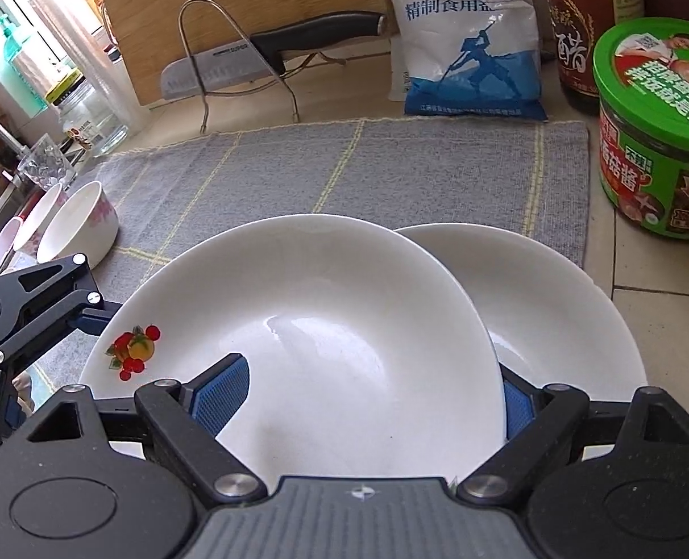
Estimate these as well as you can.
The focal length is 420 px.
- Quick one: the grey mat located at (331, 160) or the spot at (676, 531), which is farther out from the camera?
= grey mat located at (331, 160)
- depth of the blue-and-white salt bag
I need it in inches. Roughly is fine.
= 10
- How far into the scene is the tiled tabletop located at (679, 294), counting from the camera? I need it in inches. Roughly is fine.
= 6
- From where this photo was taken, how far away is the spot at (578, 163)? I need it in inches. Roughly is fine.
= 9
